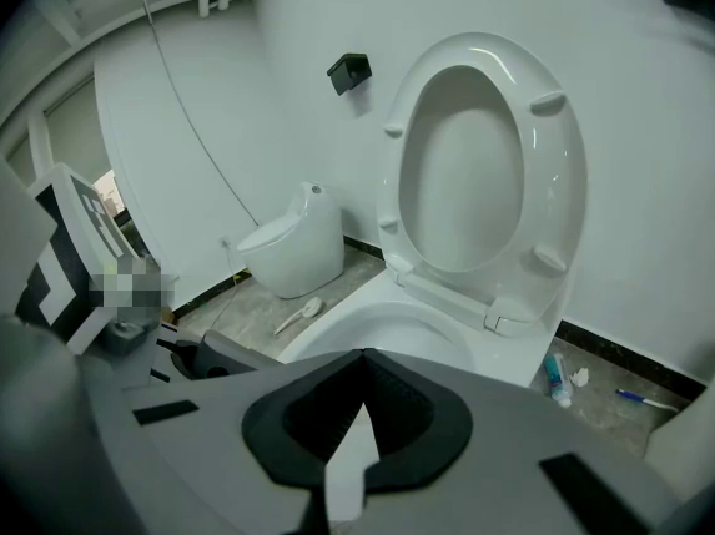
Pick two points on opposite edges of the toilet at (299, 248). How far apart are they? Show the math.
Actual size: about 64.1 cm
Opposite edges: (264, 285), (338, 210)
Size in pixels = sqrt((338 - 264)^2 + (285 - 210)^2) = 105 px
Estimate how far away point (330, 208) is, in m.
1.050
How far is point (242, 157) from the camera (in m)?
1.336
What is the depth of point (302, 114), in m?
1.155
